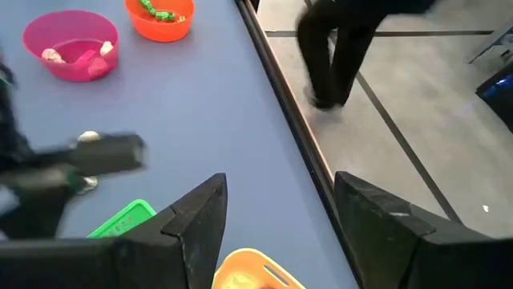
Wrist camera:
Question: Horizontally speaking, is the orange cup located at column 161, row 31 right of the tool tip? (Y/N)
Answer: N.

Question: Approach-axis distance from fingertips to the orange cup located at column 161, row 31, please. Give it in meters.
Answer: 0.385 m.

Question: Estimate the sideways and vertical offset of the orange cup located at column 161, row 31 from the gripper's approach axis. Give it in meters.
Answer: 0.171 m left, then 0.077 m up.

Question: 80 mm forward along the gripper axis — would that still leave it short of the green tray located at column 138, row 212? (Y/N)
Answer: Y.

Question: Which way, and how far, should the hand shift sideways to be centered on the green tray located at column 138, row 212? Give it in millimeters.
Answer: 130 mm left.

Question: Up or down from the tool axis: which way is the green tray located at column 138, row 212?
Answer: Down.

